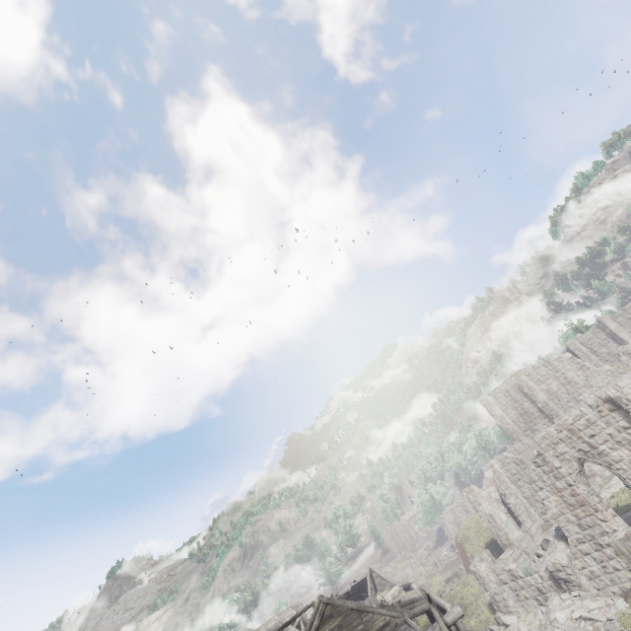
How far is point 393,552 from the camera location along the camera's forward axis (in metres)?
77.1

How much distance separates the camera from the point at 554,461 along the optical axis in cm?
1834

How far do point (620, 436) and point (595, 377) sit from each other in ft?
66.8

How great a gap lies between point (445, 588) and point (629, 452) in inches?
1034

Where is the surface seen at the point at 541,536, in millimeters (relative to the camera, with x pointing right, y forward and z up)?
(18243, 25438, -17846)

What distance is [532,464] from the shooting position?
62.7 feet

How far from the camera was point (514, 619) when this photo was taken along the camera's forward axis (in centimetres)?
1878

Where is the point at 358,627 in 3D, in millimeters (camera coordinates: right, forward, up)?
(2836, 20859, -20631)

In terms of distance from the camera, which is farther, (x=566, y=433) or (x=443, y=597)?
(x=443, y=597)

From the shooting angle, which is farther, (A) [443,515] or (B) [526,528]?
(A) [443,515]

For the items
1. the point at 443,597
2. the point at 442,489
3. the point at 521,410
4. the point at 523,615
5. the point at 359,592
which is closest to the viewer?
the point at 523,615

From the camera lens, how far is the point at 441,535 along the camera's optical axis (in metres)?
67.2

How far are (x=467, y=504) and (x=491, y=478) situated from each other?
23198mm

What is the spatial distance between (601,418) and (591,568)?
8.12m

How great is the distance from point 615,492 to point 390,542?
69902 mm

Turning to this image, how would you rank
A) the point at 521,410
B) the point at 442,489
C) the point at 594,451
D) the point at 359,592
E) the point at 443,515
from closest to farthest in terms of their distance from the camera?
the point at 594,451
the point at 521,410
the point at 359,592
the point at 443,515
the point at 442,489

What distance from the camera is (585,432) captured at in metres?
17.4

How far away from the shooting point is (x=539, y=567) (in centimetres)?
1911

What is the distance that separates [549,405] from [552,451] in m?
20.1

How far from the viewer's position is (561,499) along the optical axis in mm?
18031

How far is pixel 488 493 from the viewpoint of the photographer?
2559cm

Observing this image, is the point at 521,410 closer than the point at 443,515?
Yes

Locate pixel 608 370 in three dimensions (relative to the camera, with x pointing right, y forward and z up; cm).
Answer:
(2918, 3139, -544)
